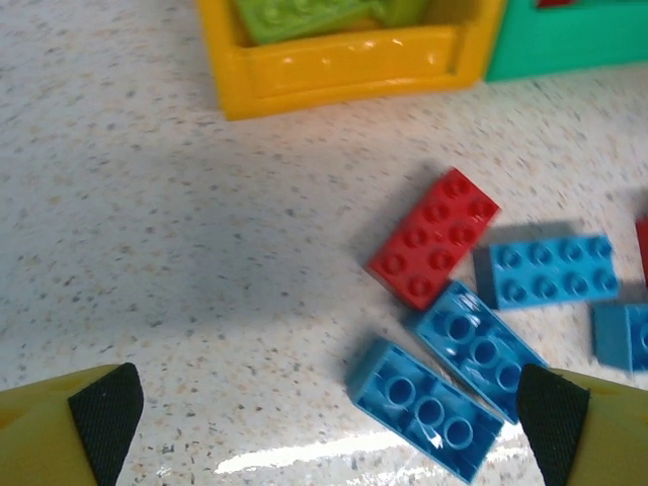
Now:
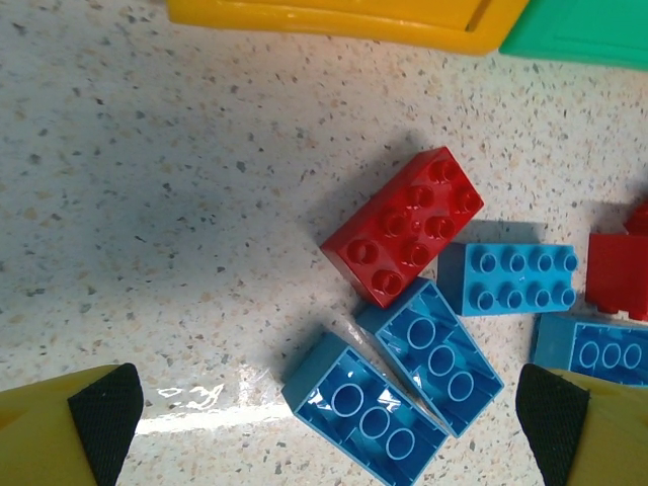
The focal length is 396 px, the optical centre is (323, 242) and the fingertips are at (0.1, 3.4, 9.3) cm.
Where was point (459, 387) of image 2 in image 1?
[509, 377]
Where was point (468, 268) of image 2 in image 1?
[496, 267]
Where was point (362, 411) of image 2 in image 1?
[416, 402]
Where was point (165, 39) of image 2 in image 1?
[226, 133]
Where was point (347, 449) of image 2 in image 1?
[410, 438]
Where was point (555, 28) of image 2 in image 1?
[529, 51]
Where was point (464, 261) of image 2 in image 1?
[490, 261]
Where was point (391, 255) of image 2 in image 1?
[419, 264]
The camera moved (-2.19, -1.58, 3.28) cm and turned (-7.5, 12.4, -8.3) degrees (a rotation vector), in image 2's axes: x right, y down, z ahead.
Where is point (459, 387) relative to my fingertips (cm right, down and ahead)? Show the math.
Same point in image 1: (509, 377)
Lens distortion: small
With the camera's turn undone = (509, 377) rotated by (7.5, -12.4, 8.3) degrees = (393, 331)
Shift in x = 393 - 459 = -66 px
Pixels from centre = 393 - 323 = 70 px
Depth = (focal length * move right - pixels from centre * move ahead) / shift = (396 * (-2.19) - 70 * 3.28) / (-66) = (-867.24 - 229.6) / (-66) = -1096.84 / (-66) = 16.6 cm
Right of the camera = (x - centre x) * depth / focal length = (459 - 323) * 16.6 / 396 = 5.7 cm
Down from the camera = (y - centre y) * depth / focal length = (387 - 242) * 16.6 / 396 = 6.1 cm
From the fingertips = (right, down, depth) - fingertips = (5.7, 6.1, 16.6) - (0.1, 3.4, 9.3) = (5.6, 2.7, 7.3) cm
Between the fingers? no
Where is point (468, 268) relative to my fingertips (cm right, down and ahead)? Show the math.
Same point in image 1: (496, 267)
Lens distortion: small
With the camera's turn undone = (496, 267) rotated by (7.5, -12.4, 8.3) degrees = (400, 232)
Shift in x = 400 - 468 = -68 px
Pixels from centre = 400 - 323 = 77 px
Depth = (focal length * move right - pixels from centre * move ahead) / shift = (396 * (-2.19) - 77 * 3.28) / (-68) = (-867.24 - 252.56) / (-68) = -1119.8 / (-68) = 16.5 cm
Right of the camera = (x - centre x) * depth / focal length = (468 - 323) * 16.5 / 396 = 6.0 cm
Down from the camera = (y - centre y) * depth / focal length = (268 - 242) * 16.5 / 396 = 1.1 cm
From the fingertips = (right, down, depth) - fingertips = (6.0, 1.1, 16.5) - (0.1, 3.4, 9.3) = (5.9, -2.3, 7.2) cm
Between the fingers? no
